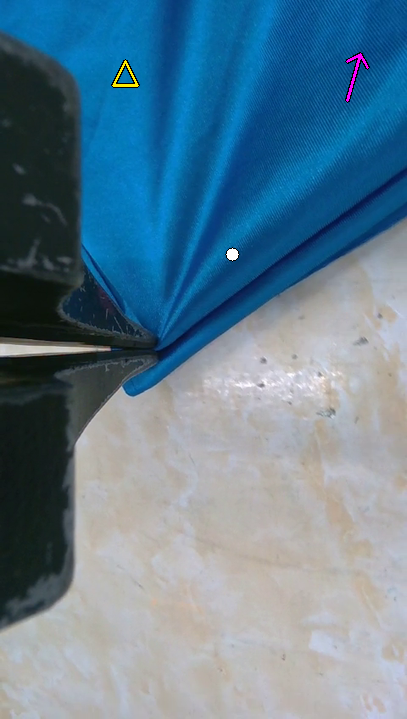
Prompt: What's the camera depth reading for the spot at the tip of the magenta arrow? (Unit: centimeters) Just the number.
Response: 11.4

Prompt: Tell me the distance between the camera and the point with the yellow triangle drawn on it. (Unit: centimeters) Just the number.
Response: 14.3

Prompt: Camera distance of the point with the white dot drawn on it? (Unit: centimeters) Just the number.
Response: 13.2

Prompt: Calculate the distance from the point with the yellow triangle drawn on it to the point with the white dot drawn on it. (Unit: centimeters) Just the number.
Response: 8.6

